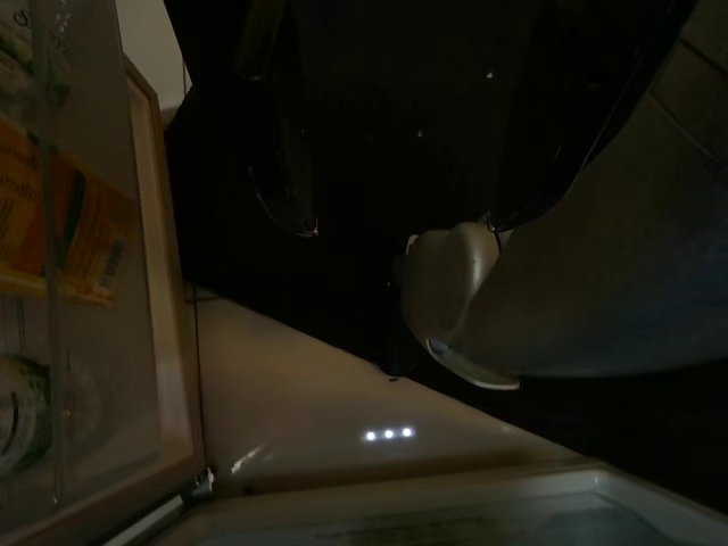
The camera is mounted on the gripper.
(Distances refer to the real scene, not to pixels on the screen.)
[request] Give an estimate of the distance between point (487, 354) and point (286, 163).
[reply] approximately 21.1 cm
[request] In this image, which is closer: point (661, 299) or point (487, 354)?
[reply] point (661, 299)
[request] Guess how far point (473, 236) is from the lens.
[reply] approximately 29.9 cm
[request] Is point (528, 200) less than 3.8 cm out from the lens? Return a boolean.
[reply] false
